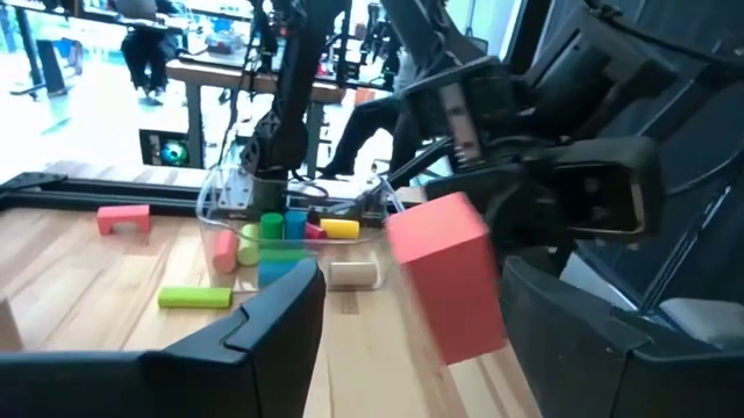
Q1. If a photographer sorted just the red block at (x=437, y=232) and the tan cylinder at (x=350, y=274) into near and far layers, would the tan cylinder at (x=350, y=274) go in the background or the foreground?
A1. The background.

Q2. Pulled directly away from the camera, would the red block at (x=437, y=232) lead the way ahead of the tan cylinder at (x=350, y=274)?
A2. No.

